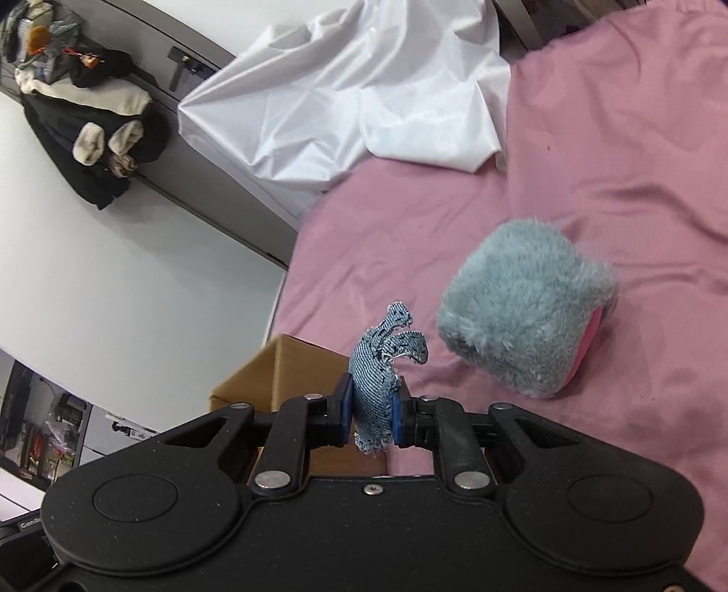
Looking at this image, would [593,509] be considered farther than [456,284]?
No

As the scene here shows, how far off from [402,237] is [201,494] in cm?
31.4

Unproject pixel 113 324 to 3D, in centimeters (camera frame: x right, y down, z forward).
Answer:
(-98.2, 9.0, 100.4)

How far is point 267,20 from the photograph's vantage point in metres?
0.643

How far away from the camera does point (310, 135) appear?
0.539m

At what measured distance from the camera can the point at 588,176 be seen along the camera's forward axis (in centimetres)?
19.8

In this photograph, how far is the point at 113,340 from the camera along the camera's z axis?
0.995 metres

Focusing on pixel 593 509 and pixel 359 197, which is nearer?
pixel 593 509

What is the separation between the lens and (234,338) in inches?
53.72

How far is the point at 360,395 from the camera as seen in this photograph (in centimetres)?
12.8

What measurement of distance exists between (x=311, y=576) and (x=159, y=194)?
1.611 meters

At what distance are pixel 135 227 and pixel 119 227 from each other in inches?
2.92

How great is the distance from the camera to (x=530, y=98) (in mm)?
270

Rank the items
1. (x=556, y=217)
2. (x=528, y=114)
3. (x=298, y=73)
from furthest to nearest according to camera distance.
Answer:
1. (x=298, y=73)
2. (x=528, y=114)
3. (x=556, y=217)

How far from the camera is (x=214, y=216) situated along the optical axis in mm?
1377

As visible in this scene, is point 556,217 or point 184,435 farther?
point 556,217

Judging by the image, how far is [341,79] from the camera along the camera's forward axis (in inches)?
21.61

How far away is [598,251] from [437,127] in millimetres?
259

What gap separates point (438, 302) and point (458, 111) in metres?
0.244

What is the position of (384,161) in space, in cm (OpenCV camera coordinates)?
(1.5, -18.9, 43.4)

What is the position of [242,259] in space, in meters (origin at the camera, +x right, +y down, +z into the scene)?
(-0.609, -0.192, 1.493)

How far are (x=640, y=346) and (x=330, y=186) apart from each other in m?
0.500

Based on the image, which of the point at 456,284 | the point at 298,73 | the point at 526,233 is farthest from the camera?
the point at 298,73
